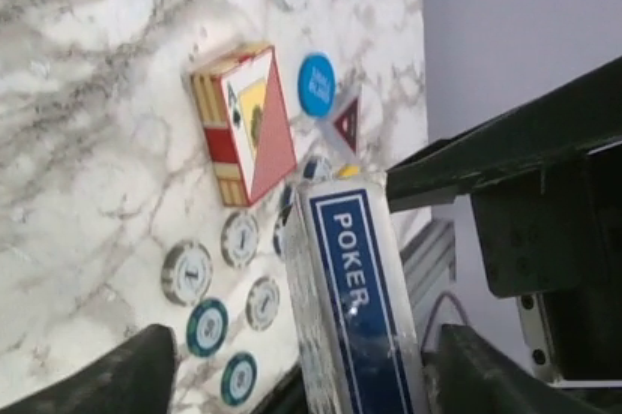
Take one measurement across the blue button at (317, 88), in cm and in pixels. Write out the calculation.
Actual size ~ 5.0 cm
Edges: (317, 53), (317, 117)
Apparent size = 117 - 53 = 64 px
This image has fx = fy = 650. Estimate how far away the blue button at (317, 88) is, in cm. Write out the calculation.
Depth = focal length * actual size / apparent size = 650 * 5.0 / 64 = 50.8 cm
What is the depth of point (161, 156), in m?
0.38
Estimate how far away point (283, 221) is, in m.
0.50
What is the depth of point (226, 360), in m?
0.46
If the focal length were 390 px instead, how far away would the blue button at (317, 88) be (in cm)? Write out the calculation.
Depth = focal length * actual size / apparent size = 390 * 5.0 / 64 = 30.5 cm
